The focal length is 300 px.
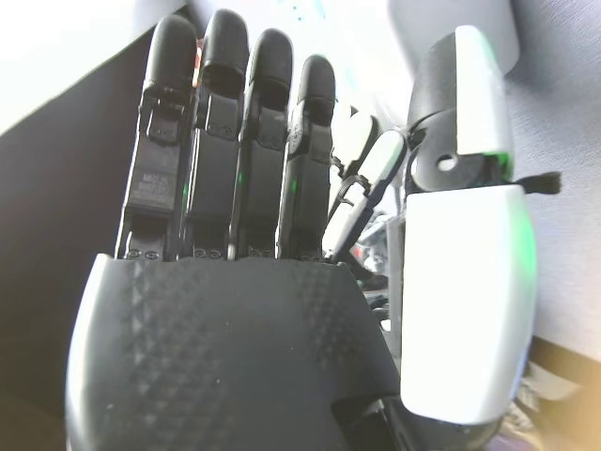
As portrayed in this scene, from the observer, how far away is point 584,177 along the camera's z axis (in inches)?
5.66

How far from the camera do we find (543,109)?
140 millimetres

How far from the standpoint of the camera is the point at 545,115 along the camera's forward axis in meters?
0.141

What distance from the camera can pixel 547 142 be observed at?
148 mm

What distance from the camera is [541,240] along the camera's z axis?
0.648ft

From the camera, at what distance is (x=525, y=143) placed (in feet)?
0.521

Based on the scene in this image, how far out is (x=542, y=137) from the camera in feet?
0.486

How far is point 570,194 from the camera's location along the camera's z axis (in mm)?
157
